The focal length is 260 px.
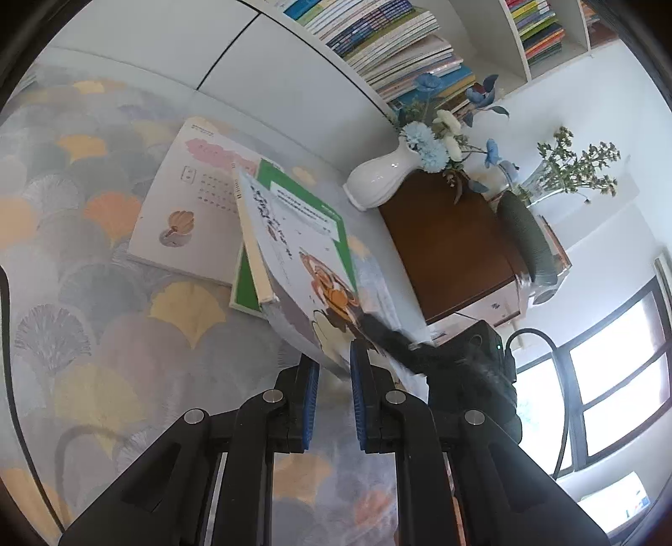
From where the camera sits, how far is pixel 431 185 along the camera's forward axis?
1.855ft

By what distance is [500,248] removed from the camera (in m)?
0.434

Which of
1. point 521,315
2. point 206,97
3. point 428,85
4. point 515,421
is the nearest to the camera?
point 515,421

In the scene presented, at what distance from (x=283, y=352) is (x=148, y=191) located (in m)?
0.176

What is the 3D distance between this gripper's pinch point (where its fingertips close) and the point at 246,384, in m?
0.076

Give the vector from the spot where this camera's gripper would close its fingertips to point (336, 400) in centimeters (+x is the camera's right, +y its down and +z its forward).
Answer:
(0.3, 7.2, 8.3)

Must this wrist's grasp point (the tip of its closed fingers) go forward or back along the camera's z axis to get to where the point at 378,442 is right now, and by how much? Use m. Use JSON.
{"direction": "back", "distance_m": 0.065}

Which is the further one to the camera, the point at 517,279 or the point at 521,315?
the point at 521,315

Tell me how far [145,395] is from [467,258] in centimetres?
54.4

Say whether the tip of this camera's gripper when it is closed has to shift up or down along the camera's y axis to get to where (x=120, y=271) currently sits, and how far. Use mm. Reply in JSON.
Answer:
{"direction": "up", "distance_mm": 40}

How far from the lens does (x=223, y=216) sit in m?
0.213

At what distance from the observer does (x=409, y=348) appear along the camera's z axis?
163mm

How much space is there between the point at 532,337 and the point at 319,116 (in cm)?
170.8

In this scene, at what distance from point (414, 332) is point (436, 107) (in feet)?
1.529

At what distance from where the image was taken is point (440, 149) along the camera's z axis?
1.310 feet

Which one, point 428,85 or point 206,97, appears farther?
point 428,85

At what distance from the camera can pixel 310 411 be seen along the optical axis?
0.079 meters

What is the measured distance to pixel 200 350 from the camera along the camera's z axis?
0.148 meters

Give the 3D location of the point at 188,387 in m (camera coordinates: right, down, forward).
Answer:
(-0.088, 0.065, 0.129)

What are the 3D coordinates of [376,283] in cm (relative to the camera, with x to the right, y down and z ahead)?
(6.5, 0.4, 38.9)

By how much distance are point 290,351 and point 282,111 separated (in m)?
0.422

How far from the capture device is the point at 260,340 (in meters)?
0.189

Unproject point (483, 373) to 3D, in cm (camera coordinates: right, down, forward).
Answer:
(9.4, 5.8, 13.5)

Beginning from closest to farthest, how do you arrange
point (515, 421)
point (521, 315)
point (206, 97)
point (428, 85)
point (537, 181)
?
point (515, 421) < point (206, 97) < point (428, 85) < point (537, 181) < point (521, 315)

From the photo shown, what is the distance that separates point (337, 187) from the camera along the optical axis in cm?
49.2

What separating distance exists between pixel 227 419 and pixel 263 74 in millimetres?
470

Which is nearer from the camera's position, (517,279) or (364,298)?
(364,298)
